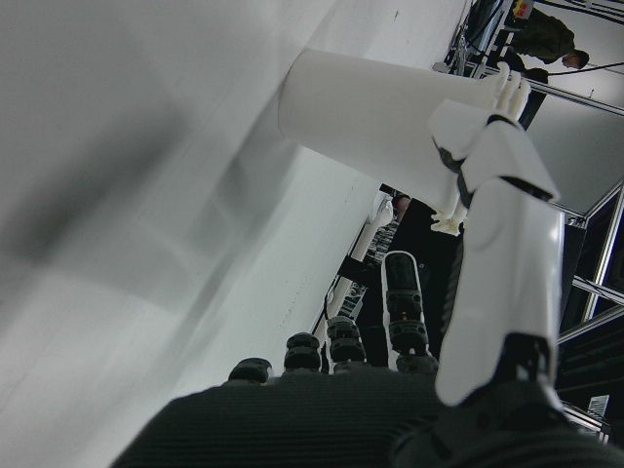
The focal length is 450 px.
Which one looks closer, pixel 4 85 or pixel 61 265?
pixel 4 85

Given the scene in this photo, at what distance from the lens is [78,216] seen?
0.149 m

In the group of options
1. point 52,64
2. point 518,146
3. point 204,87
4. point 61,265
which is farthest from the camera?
point 204,87

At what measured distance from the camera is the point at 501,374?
0.255 ft

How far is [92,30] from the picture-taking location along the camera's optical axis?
12.7 cm

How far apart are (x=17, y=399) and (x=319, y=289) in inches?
14.99

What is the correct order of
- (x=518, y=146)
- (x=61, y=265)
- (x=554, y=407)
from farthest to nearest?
(x=61, y=265) → (x=518, y=146) → (x=554, y=407)

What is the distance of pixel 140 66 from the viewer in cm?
14.8

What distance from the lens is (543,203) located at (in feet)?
0.288

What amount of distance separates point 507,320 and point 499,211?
22 mm

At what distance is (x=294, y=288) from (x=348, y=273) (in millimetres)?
309

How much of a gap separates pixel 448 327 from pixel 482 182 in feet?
0.102

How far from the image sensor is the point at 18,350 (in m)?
0.147

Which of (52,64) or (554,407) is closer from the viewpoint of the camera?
(554,407)

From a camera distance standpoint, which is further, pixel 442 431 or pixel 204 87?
pixel 204 87

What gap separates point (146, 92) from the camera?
0.509 ft

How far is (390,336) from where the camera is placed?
226 millimetres

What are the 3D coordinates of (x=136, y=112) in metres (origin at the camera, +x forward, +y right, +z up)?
(0.155, -0.060, 0.043)

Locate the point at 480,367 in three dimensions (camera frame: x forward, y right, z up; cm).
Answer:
(8.1, 3.0, -2.3)

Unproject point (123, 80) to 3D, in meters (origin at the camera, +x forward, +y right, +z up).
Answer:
(0.144, -0.060, 0.050)

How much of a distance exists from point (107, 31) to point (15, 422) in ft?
0.446

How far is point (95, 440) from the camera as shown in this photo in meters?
0.212

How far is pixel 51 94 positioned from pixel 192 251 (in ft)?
0.370
